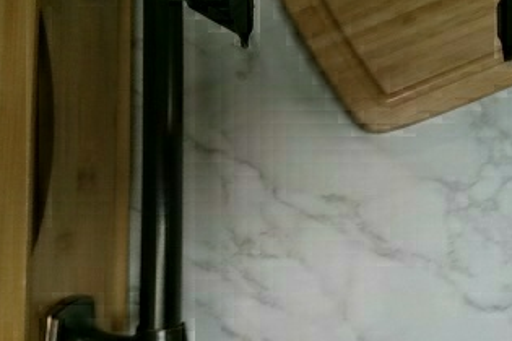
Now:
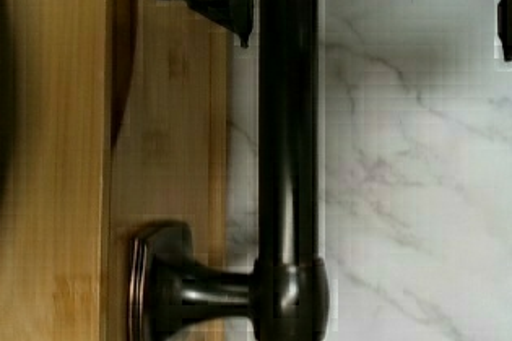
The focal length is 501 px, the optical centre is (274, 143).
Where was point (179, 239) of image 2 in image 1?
[84, 310]
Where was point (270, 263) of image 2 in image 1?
[147, 329]
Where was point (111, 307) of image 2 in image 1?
out of view
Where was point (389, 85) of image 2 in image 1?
[253, 182]
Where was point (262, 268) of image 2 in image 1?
[139, 331]
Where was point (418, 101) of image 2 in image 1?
[274, 195]
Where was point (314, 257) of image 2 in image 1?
[176, 322]
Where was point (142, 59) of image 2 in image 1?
[57, 186]
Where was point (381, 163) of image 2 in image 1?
[247, 240]
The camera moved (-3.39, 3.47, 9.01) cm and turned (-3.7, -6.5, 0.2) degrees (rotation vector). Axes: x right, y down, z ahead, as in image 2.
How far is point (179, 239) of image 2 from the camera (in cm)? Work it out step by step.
In image 1: (84, 310)
Lens distortion: small
Without the rotation = (84, 310) rotated by (3.7, 6.5, -0.2) degrees = (150, 270)
Parallax in y = 270 - 239 = 31 px
Pixels from centre = 270 - 143 = 127 px
Depth = (focal length * move down - pixels from centre * move ahead) / parallax = (501 * 3.47 - 127 * 9.01) / 31 = (1738.47 - 1144.27) / 31 = 594.2 / 31 = 19.2 cm
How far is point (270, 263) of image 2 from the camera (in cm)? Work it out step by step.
In image 1: (147, 329)
Lens distortion: small
Without the rotation = (147, 329) rotated by (3.7, 6.5, -0.2) degrees = (209, 290)
Parallax in x = 209 - 270 = -61 px
Pixels from centre = 209 - 274 = -65 px
Depth = (focal length * move right - pixels from centre * move ahead) / parallax = (501 * (-3.39) - (-65) * 9.01) / (-61) = (-1698.39 - (-585.65)) / (-61) = -1112.74 / (-61) = 18.2 cm
